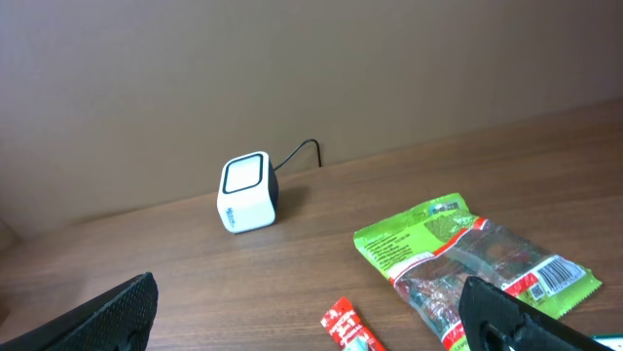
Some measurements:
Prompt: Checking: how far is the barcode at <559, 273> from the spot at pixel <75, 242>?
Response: 86.9 cm

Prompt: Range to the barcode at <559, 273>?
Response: 25.3 cm

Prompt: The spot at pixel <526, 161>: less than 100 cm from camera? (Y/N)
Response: Y

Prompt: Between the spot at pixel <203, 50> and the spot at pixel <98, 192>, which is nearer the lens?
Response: The spot at pixel <203, 50>

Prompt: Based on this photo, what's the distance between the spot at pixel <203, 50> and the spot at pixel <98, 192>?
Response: 46.2 cm

